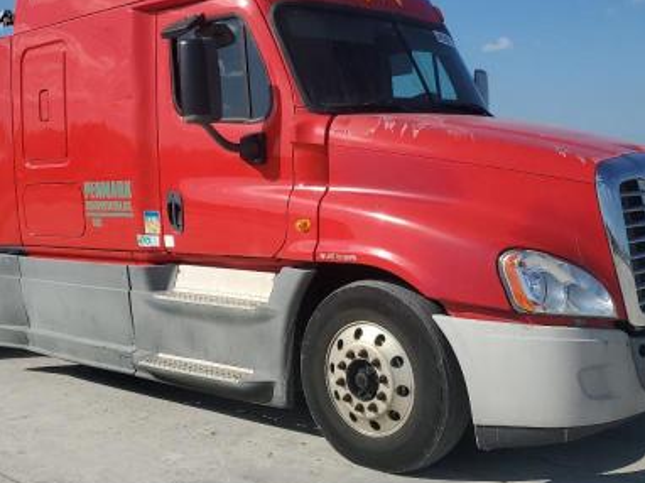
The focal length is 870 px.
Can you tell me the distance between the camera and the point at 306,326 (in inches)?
186

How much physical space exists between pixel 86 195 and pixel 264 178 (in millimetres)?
1768

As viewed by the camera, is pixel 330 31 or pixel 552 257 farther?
pixel 330 31

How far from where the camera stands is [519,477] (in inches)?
172

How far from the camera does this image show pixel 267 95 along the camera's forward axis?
488 centimetres

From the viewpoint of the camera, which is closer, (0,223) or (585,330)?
(585,330)

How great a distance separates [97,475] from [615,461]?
2.70m

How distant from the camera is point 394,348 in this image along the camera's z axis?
4.31 m

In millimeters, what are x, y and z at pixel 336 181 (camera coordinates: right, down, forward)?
(76, -319, 4606)

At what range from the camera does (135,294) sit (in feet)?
18.5

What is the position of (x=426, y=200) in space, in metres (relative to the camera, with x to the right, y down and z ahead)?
(0.50, -0.20, 4.21)

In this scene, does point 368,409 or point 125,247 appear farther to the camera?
point 125,247

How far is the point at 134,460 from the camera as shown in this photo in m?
4.72

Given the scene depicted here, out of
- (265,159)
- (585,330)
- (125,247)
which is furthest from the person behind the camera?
(125,247)

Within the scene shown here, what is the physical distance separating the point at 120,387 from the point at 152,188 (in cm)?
172

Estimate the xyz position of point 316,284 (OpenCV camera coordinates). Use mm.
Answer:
(-33, 238, 4794)

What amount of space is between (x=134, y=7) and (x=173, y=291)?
186cm

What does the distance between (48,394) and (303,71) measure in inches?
124

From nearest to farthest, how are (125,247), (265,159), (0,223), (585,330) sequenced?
(585,330) → (265,159) → (125,247) → (0,223)

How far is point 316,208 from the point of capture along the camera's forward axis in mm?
4624

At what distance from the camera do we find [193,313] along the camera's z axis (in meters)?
5.23

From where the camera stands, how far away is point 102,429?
533 centimetres

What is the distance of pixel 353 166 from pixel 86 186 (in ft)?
7.81
